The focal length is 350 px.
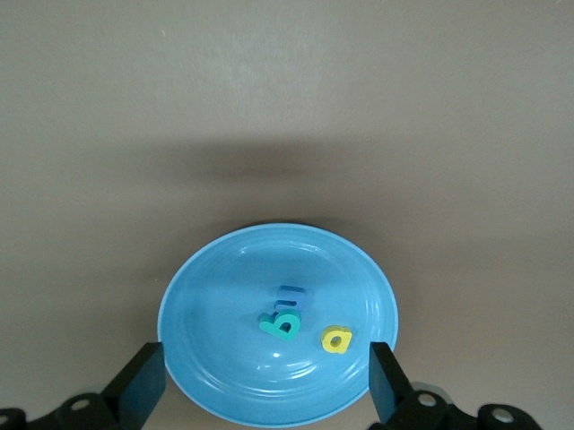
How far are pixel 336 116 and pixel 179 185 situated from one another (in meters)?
0.132

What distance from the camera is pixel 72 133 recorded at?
0.252 metres

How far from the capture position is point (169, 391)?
327mm

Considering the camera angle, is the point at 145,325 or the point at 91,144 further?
the point at 145,325

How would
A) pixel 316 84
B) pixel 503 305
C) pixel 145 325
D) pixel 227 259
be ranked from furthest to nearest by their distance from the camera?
pixel 503 305
pixel 145 325
pixel 227 259
pixel 316 84

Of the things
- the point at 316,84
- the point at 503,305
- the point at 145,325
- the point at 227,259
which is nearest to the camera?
the point at 316,84

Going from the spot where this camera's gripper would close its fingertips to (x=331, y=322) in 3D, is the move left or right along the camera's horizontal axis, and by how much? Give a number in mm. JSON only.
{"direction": "right", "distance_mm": 47}

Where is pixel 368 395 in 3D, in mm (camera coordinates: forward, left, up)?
(346, -78, -177)

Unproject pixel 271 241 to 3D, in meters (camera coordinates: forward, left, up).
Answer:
(0.277, 0.015, -0.018)

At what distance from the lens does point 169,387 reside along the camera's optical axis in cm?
32.5

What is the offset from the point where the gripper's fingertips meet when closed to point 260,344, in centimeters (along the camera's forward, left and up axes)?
(14.7, 1.6, -5.1)

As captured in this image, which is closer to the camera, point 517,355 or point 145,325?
point 145,325

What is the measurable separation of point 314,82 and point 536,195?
8.41 inches

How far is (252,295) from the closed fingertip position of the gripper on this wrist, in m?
0.134

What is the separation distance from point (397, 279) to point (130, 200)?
23.4cm

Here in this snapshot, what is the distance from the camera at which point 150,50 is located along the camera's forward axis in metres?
0.239

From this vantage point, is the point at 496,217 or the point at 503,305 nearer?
the point at 496,217

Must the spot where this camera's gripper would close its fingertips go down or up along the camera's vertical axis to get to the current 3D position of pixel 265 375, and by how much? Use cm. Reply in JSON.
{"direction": "down", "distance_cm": 8.3}

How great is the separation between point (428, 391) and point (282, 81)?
8.54 inches

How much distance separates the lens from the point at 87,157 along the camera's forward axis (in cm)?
25.8

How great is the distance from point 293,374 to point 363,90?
25.5 cm

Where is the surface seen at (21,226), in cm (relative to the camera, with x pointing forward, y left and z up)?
(26.9, 20.9, -0.6)

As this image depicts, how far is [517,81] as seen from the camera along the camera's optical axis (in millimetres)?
265

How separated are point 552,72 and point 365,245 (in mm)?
195

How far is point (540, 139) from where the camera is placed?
28.0 centimetres

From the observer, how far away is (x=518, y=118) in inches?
10.78

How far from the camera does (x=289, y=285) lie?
0.296 m
